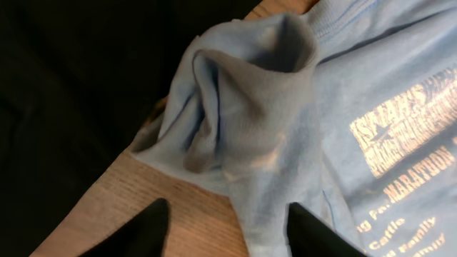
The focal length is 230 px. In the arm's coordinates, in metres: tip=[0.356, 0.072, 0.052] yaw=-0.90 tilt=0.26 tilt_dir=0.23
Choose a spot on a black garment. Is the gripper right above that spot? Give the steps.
Black garment: at (91, 51)
Going straight down, the gripper lands at: (220, 177)
Gap right in the picture ≈ -0.066 m
Gap up in the picture ≈ 0.066 m
Picture right, in the arm's axes = (cos(yaw), sin(yaw)) = (cos(-0.90), sin(-0.90)) = (0.622, -0.783)
Picture up, in the arm's axes = (-sin(yaw), cos(yaw)) = (0.783, 0.622)
Move = gap right × picture right + gap up × picture up = -0.066 × (0.622, -0.783) + 0.066 × (0.783, 0.622) = (0.011, 0.093) m
New position = tip + move = (0.356, 0.072) + (0.011, 0.093) = (0.367, 0.165) m
Length of the move = √(0.011² + 0.093²) = 0.094 m
Lined up (within 0.02 m)? 0.094 ≥ 0.02, so no
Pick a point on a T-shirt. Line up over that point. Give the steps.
T-shirt: at (354, 82)
Going straight down, the gripper lands at: (220, 177)
Gap right in the picture ≈ 0.087 m
Gap up in the picture ≈ 0.051 m
Picture right, in the arm's axes = (cos(yaw), sin(yaw)) = (cos(-0.90), sin(-0.90)) = (0.622, -0.783)
Picture up, in the arm's axes = (-sin(yaw), cos(yaw)) = (0.783, 0.622)
Move = gap right × picture right + gap up × picture up = 0.087 × (0.622, -0.783) + 0.051 × (0.783, 0.622) = (0.094, -0.036) m
New position = tip + move = (0.356, 0.072) + (0.094, -0.036) = (0.450, 0.036) m
Length of the move = √(0.094² + (-0.036)²) = 0.101 m
Already lined up (within 0.02 m)? 0.101 ≥ 0.02, so no
